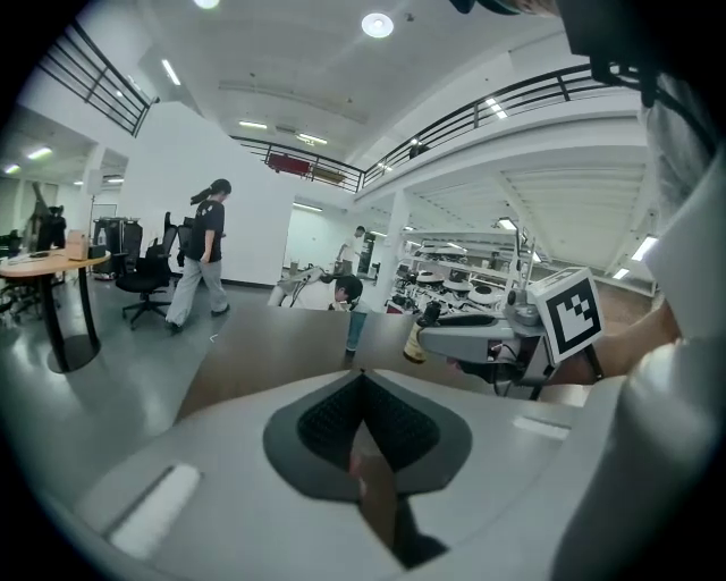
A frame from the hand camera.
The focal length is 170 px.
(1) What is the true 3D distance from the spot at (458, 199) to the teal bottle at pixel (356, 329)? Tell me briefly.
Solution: Around 3.76 metres, point to point.
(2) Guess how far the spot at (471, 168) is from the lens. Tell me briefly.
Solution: 1.60 metres, roughly.
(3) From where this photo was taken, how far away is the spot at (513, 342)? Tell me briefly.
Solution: 0.13 metres or so.
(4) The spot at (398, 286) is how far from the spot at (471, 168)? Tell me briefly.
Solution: Around 1.92 metres.
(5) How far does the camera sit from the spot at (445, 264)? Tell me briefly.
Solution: Somewhere near 1.97 metres.
